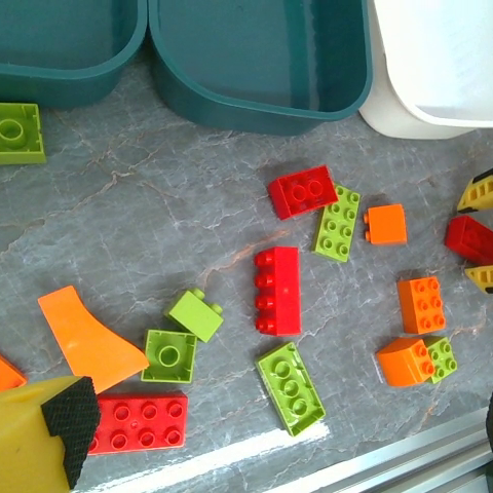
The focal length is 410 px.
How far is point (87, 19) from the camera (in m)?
0.28
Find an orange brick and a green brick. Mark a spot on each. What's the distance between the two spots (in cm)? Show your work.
Orange brick: pixel (421, 303), depth ≈ 35.4 cm
Green brick: pixel (294, 394), depth ≈ 30.3 cm
Difference across the image ≈ 12.8 cm
Depth difference = 35.4 - 30.3 = 5.1 cm
Total distance = √(difference across the image² + depth difference²) = √(12.8² + 5.1²) = 13.8 cm
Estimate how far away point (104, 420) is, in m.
0.24
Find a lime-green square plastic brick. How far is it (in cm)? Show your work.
Pixel: (8, 125)
Edges: (9, 103), (11, 163)
Apparent size = √((11 - 9)² + (163 - 103)²) = 60 px
Actual size ≈ 3.5 cm
Distance = focal length · actual size / apparent size = 410 · 3.5 / 60 = 23.9 cm
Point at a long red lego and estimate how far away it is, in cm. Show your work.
Pixel: (277, 264)
Edges: (277, 247), (277, 335)
Apparent size = 335 - 247 = 88 px
Actual size ≈ 6.2 cm
Distance = focal length · actual size / apparent size = 410 · 6.2 / 88 = 28.9 cm
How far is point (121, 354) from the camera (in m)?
0.24
